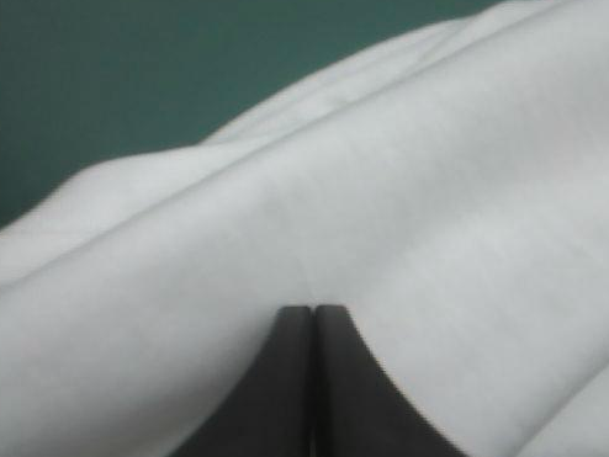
1. How far into the scene is the T-shirt located at (x=477, y=170), counting from the camera? Round it.
approximately 0.14 metres
2. How far does the camera sit from point (x=374, y=113)? Round it.
approximately 0.13 metres
3. Tell me the distance between the camera and point (x=381, y=327). Round it.
approximately 0.13 metres
4. Give me the depth of point (x=0, y=3). Round it.
approximately 0.14 metres
